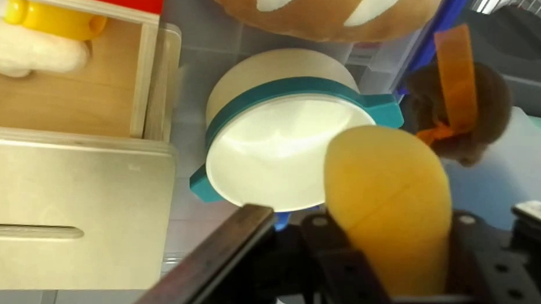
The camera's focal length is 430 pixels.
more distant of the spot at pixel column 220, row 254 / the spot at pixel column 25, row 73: the spot at pixel column 25, row 73
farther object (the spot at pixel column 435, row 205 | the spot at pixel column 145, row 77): the spot at pixel column 145, row 77
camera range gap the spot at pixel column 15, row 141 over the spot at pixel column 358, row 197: 6.5 cm
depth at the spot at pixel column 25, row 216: 23.2 cm
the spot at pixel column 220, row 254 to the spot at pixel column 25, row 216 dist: 16.8 cm
